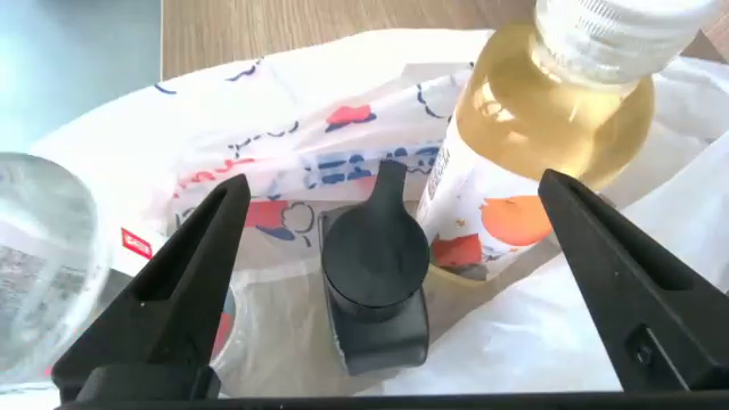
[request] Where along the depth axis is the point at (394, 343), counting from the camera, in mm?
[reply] 171 mm
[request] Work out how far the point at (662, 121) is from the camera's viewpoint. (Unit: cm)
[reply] 23.4 cm
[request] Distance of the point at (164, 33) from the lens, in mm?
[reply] 266 mm
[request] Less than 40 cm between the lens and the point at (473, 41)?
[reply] yes
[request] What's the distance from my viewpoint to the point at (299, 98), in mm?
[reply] 201 mm
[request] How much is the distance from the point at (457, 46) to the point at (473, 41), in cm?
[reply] 1.0 cm
